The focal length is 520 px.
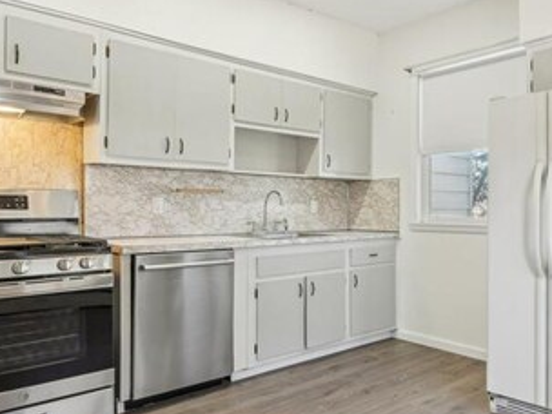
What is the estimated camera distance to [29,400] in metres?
2.69

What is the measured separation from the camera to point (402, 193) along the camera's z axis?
4615 mm

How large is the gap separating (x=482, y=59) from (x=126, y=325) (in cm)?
326

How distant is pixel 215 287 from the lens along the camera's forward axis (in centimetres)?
349

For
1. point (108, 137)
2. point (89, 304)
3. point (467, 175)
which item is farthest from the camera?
point (467, 175)

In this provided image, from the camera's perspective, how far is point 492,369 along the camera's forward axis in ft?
9.55

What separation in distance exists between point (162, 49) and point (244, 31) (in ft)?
2.27

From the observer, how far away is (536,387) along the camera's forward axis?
2709mm

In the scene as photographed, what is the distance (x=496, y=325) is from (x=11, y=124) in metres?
3.13

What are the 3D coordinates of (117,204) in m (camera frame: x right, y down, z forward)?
(-1.06, -0.03, 3.71)

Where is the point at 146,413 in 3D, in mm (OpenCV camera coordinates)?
(-737, 1201, 3203)

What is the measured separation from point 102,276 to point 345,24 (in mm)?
3075

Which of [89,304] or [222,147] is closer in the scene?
[89,304]

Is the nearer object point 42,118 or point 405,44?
point 42,118

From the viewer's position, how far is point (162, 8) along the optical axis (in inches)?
140

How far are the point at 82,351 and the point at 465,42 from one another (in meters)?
3.50

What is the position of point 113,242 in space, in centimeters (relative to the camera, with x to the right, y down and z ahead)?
(-99, 21, 339)

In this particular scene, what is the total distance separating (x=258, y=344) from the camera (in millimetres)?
3722

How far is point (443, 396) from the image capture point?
3.25 meters

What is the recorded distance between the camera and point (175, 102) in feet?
12.0

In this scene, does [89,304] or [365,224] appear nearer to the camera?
[89,304]

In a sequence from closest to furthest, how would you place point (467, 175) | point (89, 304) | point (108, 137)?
point (89, 304)
point (108, 137)
point (467, 175)

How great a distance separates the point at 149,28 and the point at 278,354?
2.43m
